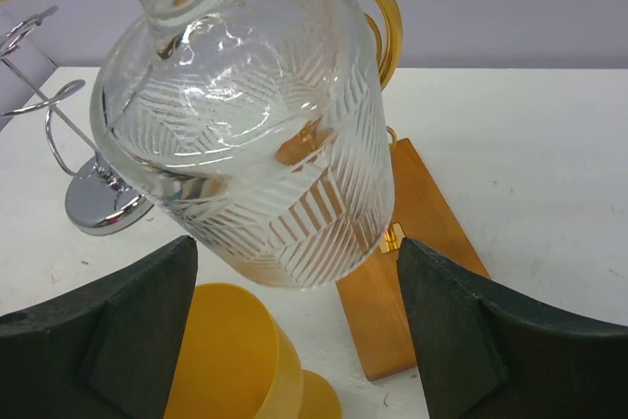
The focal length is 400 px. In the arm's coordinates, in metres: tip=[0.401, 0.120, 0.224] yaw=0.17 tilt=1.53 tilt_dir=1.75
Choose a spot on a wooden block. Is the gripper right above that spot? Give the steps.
Wooden block: at (369, 289)
Spot straight below the gripper: (376, 377)
Offset right in the picture ≈ 0.003 m
Offset up in the picture ≈ 0.070 m
Picture right, in the arm's axes = (cos(yaw), sin(yaw)) = (cos(0.17), sin(0.17)) = (0.986, 0.169)
Picture up, in the arm's axes = (-sin(yaw), cos(yaw)) = (-0.169, 0.986)
Move = offset right · picture right + offset up · picture up = 0.003 · (0.986, 0.169) + 0.070 · (-0.169, 0.986) = (-0.009, 0.070) m
New position = tip + move = (0.401, 0.120) + (-0.009, 0.070) = (0.392, 0.190) m
Distance to move = √((-0.009)² + 0.070²) = 0.071 m
Lined up (within 0.02 m)? 0.071 ≥ 0.02, so no
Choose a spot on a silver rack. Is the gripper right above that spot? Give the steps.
Silver rack: at (104, 205)
Spot straight below the gripper: (376, 377)
Offset right in the picture ≈ -0.319 m
Offset up in the picture ≈ 0.223 m
Picture right, in the arm's axes = (cos(yaw), sin(yaw)) = (cos(0.17), sin(0.17)) = (0.986, 0.169)
Picture up, in the arm's axes = (-sin(yaw), cos(yaw)) = (-0.169, 0.986)
Move = offset right · picture right + offset up · picture up = -0.319 · (0.986, 0.169) + 0.223 · (-0.169, 0.986) = (-0.352, 0.166) m
New position = tip + move = (0.401, 0.120) + (-0.352, 0.166) = (0.049, 0.286) m
Distance to move = √((-0.352)² + 0.166²) = 0.389 m
Lined up (within 0.02 m)? 0.389 ≥ 0.02, so no
